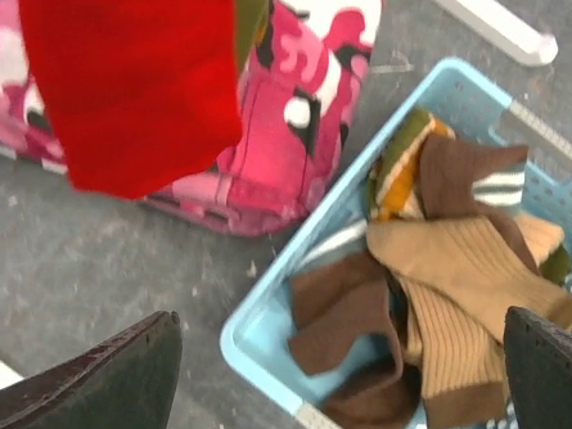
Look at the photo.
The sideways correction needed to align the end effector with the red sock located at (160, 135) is 7.6cm to the left.
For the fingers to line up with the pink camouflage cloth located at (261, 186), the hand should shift 5.9cm to the left.
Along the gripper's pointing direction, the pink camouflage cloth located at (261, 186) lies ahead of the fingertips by 21.0cm.
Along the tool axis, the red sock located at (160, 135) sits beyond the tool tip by 10.4cm.
